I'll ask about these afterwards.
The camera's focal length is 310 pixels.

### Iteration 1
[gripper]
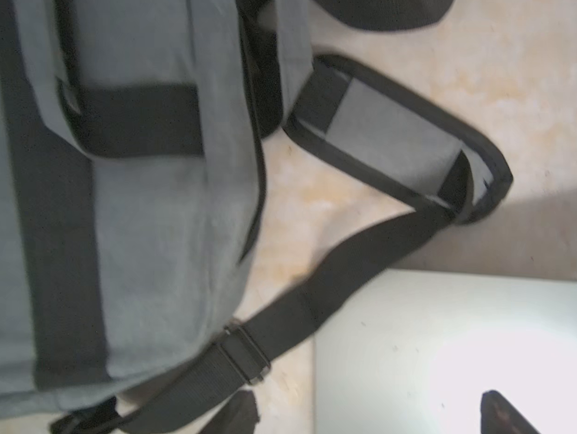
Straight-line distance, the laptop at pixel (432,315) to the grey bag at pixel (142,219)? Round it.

I get 19 cm.

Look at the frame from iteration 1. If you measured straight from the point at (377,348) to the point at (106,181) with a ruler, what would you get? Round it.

I get 19 cm.


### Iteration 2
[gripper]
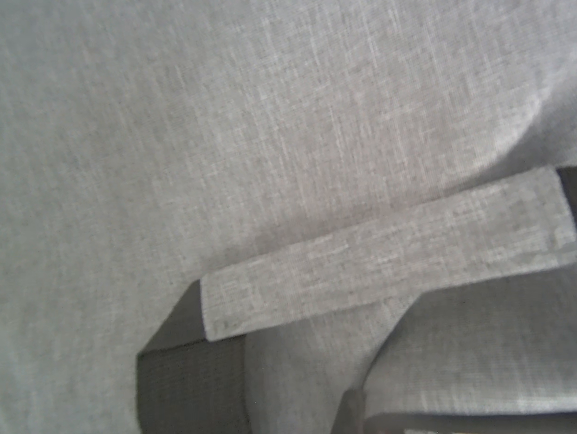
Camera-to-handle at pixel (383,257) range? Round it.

Somewhere near 8 cm.

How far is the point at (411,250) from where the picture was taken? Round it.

The camera is 7 cm from the point at (411,250).

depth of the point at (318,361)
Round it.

It's roughly 10 cm from the lens.

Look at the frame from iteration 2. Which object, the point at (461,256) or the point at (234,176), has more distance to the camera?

Looks like the point at (234,176).


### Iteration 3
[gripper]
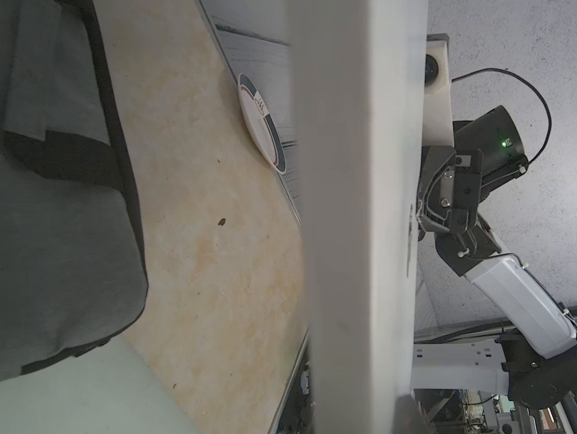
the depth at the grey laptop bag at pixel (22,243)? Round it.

I'd estimate 25 cm.

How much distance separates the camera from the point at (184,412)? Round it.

Estimated at 36 cm.

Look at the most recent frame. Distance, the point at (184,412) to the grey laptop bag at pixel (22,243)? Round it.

approx 22 cm


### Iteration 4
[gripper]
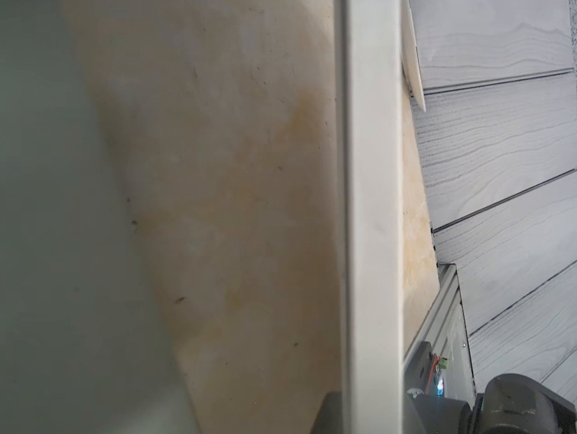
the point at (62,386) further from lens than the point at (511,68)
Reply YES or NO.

NO

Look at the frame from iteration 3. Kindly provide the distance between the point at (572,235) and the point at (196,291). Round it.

About 75 cm, straight-line.

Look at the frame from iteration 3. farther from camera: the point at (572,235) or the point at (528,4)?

The point at (572,235) is further.

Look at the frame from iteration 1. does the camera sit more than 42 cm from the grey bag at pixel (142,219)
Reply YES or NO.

NO

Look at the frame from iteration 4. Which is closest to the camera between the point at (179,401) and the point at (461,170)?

The point at (179,401) is nearer the lens.

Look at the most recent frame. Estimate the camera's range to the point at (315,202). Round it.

Looks like 23 cm.

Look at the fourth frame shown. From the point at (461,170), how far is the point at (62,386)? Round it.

~51 cm

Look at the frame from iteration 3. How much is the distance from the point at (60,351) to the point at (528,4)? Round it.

74 cm

